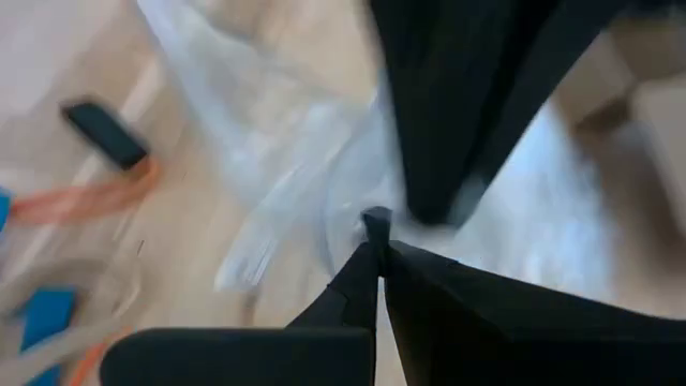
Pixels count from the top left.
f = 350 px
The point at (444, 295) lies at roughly 6.3 cm from the camera.
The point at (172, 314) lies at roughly 19.3 cm from the camera.
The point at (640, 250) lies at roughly 27.3 cm from the camera.
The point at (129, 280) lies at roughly 19.4 cm from the camera.
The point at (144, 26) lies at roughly 26.3 cm from the camera.
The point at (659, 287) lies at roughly 26.3 cm from the camera.
